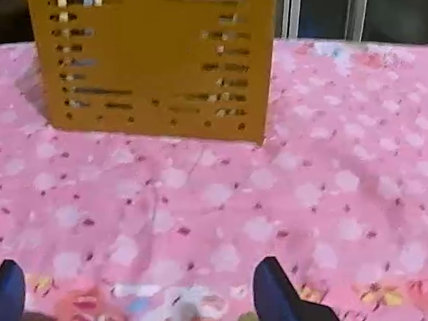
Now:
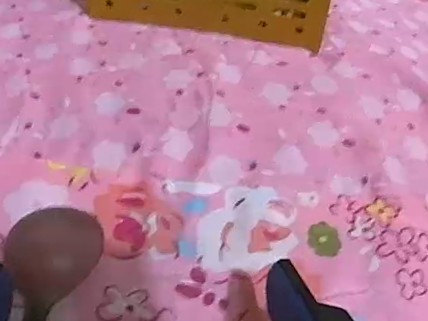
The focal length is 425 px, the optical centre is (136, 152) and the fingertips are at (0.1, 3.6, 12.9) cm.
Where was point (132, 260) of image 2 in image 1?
out of view
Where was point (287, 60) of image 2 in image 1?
[230, 158]
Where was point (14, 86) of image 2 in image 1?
out of view
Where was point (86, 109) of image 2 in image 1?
[48, 222]
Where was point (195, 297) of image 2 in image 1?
out of view
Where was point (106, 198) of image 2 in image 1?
[64, 302]
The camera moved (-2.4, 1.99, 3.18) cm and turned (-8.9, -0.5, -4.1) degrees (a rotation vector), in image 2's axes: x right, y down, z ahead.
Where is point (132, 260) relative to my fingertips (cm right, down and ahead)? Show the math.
Match in image 1: out of view, so can't triangulate
Depth ≈ 14.4 cm
Right of the camera ≈ -0.2 cm
Down from the camera ≈ 3.8 cm
From the fingertips = (right, down, depth) - fingertips = (-0.2, 3.8, 14.4) - (0.1, 3.6, 12.9) = (-0.3, 0.2, 1.5) cm
Is that point where the fingertips would close? maybe
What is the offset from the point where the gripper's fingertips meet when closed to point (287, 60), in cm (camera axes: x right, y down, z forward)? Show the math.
Match in image 1: (230, 158)
Lens distortion: too large to triangulate
Depth ≈ 22.7 cm
Right of the camera ≈ 8.6 cm
Down from the camera ≈ -5.2 cm
From the fingertips = (right, down, depth) - fingertips = (8.6, -5.2, 22.7) - (0.1, 3.6, 12.9) = (8.5, -8.8, 9.8) cm
Is that point where the fingertips would close? no
